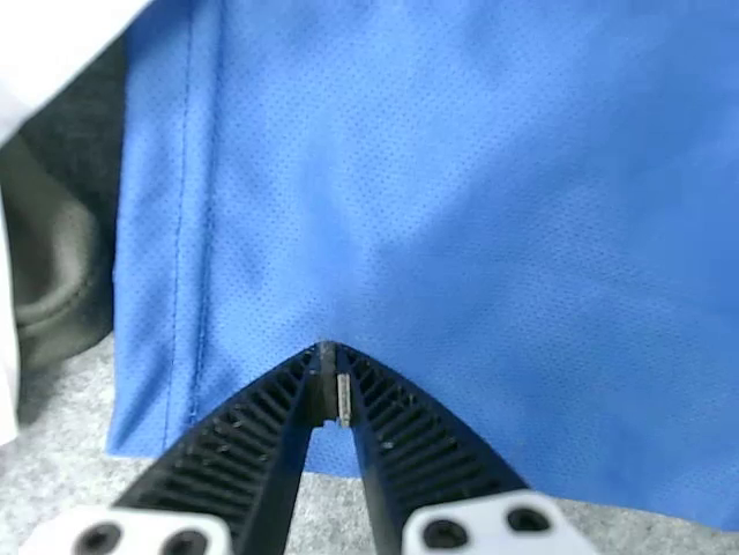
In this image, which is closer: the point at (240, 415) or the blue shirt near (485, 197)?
the point at (240, 415)
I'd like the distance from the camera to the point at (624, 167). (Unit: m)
0.145 m
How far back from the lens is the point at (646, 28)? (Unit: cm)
13.7 cm
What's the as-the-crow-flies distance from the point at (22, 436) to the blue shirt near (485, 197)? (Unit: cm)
14.1 cm
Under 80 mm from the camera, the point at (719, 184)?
no
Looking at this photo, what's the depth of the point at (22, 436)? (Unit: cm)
14.2 cm
